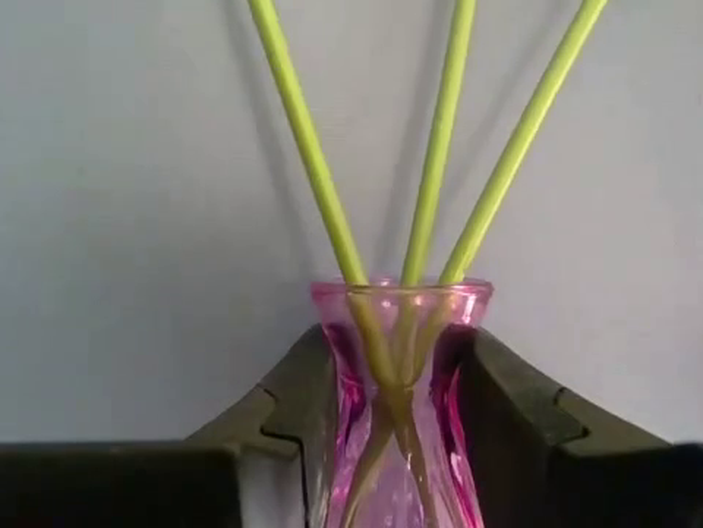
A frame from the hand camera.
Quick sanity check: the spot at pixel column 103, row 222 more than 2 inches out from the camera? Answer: yes
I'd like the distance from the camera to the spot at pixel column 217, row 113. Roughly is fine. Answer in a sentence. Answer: The spot at pixel column 217, row 113 is at a depth of 4 inches.
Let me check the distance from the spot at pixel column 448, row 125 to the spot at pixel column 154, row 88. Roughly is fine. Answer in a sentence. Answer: The Euclidean distance from the spot at pixel column 448, row 125 to the spot at pixel column 154, row 88 measures 3 inches.
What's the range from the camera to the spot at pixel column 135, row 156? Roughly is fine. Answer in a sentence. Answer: Looking through the camera, the spot at pixel column 135, row 156 is about 4 inches away.
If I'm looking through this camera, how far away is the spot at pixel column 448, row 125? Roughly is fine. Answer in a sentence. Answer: The camera sees the spot at pixel column 448, row 125 at a depth of 5 inches.
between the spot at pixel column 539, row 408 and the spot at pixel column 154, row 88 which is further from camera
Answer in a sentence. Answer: Of the spot at pixel column 539, row 408 and the spot at pixel column 154, row 88, the one with the larger depth is the spot at pixel column 154, row 88.
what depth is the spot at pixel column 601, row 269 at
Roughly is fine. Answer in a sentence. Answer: The spot at pixel column 601, row 269 is at a depth of 5 inches.
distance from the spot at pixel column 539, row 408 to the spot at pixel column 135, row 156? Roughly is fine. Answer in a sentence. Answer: A string stretched from the spot at pixel column 539, row 408 to the spot at pixel column 135, row 156 would measure 4 inches.
